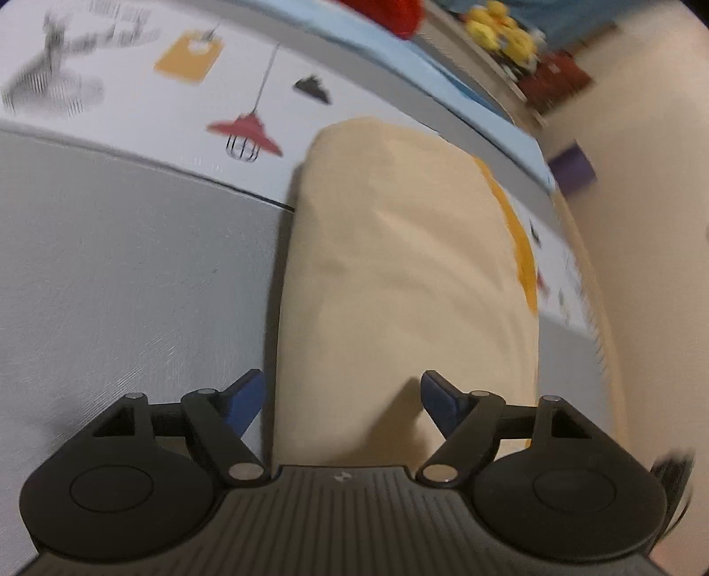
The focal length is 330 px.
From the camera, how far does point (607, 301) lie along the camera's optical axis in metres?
1.122

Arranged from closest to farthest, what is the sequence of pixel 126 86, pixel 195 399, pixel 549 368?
pixel 195 399 < pixel 126 86 < pixel 549 368

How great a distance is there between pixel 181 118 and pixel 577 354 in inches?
33.05

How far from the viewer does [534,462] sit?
0.191 feet

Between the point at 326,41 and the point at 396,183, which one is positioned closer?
the point at 396,183

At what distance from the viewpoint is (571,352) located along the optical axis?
60.2 cm

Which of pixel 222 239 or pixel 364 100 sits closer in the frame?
pixel 222 239

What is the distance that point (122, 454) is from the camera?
57 millimetres

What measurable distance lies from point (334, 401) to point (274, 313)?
4.07 inches

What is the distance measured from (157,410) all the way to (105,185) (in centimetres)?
19.9

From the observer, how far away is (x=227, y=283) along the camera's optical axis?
0.747 ft

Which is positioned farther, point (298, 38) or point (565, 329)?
point (565, 329)

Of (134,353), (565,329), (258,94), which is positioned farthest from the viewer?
(565,329)

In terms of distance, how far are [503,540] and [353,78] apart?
0.597 metres

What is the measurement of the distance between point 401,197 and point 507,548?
0.210 m

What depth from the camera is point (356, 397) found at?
160mm

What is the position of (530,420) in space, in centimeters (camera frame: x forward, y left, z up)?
(8.4, -5.6, -3.7)

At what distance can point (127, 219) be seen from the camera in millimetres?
196

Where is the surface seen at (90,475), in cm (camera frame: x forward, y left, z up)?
(4.7, 5.4, -3.8)

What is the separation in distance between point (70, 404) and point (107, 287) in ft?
0.259

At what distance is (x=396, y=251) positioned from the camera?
0.197 meters

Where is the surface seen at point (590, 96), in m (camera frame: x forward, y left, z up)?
(1.056, -1.193, 0.977)

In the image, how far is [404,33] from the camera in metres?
0.616
